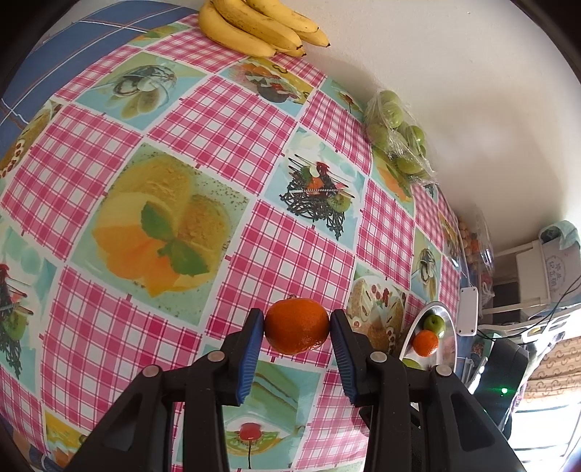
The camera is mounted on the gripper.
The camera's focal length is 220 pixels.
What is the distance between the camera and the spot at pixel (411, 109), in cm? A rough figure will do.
34
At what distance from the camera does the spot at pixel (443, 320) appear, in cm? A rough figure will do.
29
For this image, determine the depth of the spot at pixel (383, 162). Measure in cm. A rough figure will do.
33
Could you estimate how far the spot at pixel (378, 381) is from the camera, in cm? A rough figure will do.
7
